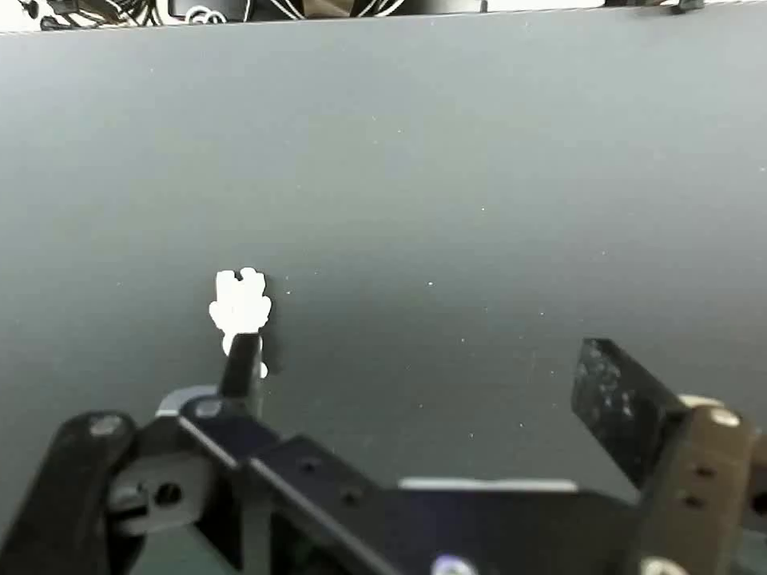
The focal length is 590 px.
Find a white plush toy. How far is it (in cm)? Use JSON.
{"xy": [239, 310], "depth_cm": 48.7}
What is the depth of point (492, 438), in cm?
54.2
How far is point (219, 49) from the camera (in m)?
0.45
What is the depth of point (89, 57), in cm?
45.2
